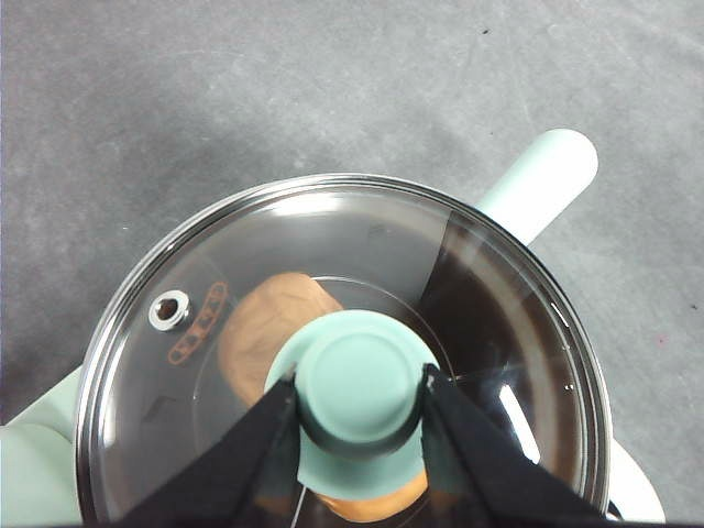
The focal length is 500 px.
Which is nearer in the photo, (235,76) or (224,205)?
(224,205)

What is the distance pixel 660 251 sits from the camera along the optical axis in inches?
13.79

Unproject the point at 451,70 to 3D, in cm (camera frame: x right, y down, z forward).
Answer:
(6.9, -14.6, 37.7)

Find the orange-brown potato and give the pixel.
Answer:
(265, 331)

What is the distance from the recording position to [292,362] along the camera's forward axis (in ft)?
0.417

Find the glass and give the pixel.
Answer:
[484,331]

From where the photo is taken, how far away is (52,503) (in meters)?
0.186

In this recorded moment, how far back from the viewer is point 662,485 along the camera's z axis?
30.1 centimetres

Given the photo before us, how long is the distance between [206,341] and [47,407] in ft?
0.339

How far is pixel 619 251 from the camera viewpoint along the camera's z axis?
1.137 ft

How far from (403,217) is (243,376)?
0.076 meters

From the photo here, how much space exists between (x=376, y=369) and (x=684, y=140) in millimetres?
383

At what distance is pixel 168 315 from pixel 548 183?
0.161 metres

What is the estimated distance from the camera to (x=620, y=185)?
36.3cm

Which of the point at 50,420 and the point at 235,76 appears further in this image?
the point at 235,76

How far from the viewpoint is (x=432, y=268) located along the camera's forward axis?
0.180 metres

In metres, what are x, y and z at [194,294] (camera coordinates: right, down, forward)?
(-0.054, 0.010, 0.162)

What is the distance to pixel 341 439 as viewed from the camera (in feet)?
0.352

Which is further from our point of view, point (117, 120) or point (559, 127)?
point (559, 127)
